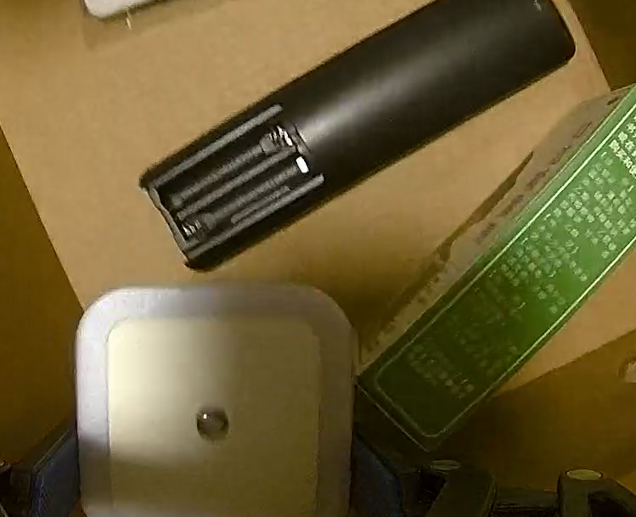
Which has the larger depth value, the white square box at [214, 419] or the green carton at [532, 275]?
the green carton

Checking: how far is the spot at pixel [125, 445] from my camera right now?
11.1 cm

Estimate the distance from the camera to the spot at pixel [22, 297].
18.0 cm

